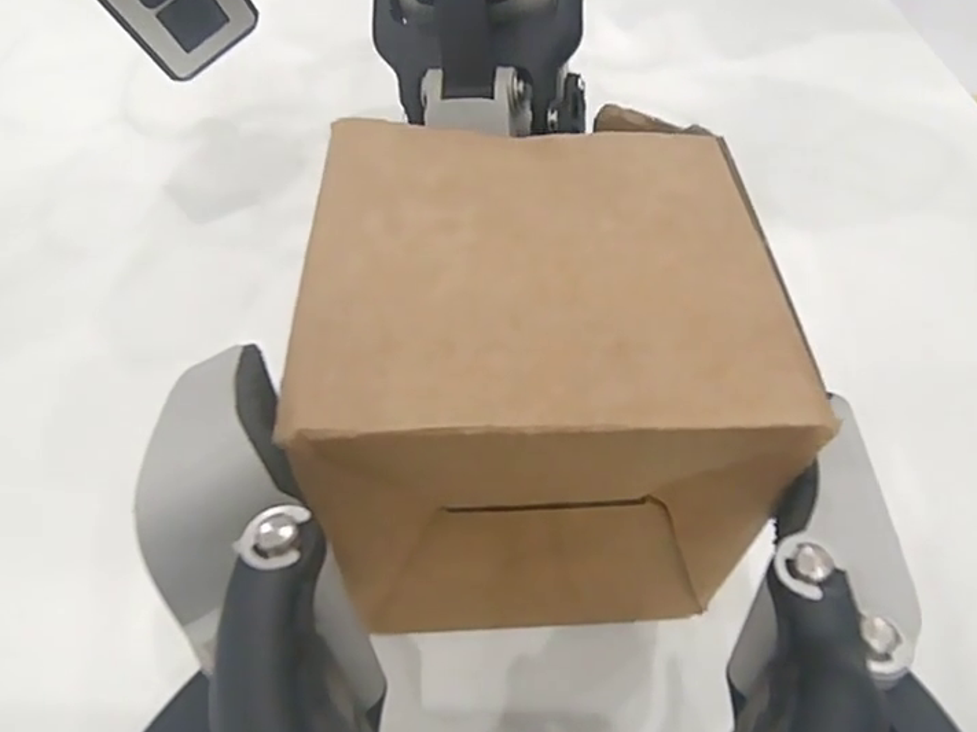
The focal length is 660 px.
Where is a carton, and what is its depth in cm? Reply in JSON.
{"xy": [537, 305], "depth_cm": 10.4}
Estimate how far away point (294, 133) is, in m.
0.26
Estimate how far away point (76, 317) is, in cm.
19.6
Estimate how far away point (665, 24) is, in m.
0.35
